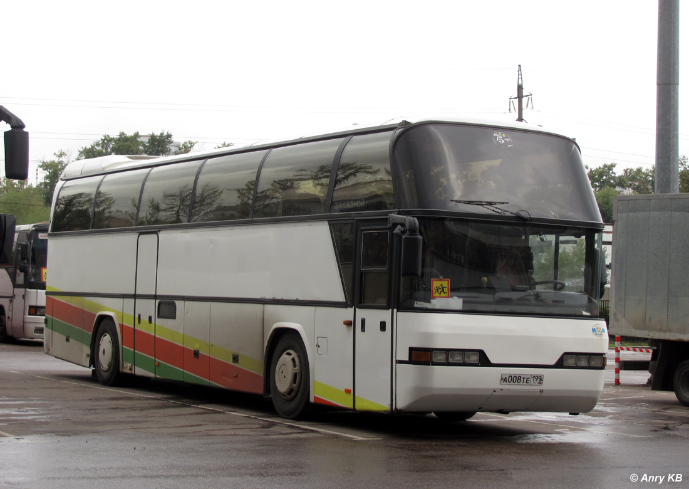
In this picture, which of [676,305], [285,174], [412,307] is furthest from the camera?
[676,305]

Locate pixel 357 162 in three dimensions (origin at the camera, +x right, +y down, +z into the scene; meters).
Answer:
(0.16, -0.97, 11.07)

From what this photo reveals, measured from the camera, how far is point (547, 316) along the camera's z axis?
10.4m

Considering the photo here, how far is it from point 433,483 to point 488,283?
120 inches

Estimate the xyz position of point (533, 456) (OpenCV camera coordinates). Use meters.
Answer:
(1.88, 2.11, 9.36)

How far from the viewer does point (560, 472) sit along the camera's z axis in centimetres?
842

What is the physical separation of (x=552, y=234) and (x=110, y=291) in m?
8.57

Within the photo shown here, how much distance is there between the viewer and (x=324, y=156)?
11711 millimetres

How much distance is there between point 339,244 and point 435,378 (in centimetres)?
215

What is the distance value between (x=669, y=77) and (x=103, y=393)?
11.5 meters

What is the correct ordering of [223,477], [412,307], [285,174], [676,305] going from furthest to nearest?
[676,305], [285,174], [412,307], [223,477]

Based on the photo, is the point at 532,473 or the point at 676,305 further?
the point at 676,305

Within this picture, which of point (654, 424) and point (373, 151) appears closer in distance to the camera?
point (373, 151)

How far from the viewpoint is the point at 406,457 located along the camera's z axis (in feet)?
29.3

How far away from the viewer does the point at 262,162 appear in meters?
12.9

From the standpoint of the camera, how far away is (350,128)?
11.7 meters

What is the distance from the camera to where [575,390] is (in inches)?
410

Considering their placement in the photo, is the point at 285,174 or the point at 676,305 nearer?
the point at 285,174

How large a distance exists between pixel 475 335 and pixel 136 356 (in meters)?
7.43

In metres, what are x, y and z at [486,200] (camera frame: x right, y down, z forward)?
(1.55, -0.47, 10.24)

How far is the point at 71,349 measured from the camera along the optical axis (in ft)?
57.0

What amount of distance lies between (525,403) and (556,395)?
372mm

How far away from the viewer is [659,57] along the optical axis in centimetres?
1756
